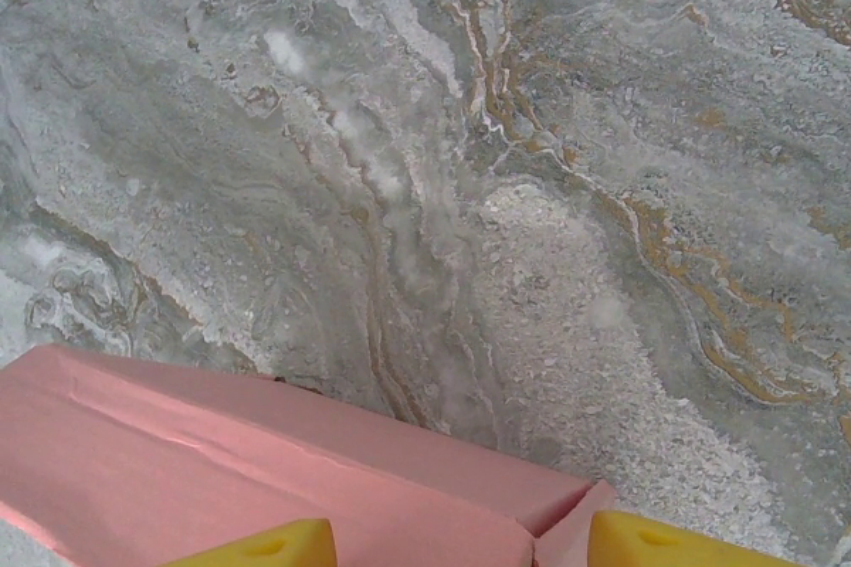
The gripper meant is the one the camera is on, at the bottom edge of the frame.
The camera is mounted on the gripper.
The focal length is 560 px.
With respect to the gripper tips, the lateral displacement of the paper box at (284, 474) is 36mm left.
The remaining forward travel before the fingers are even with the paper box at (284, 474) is 19mm.
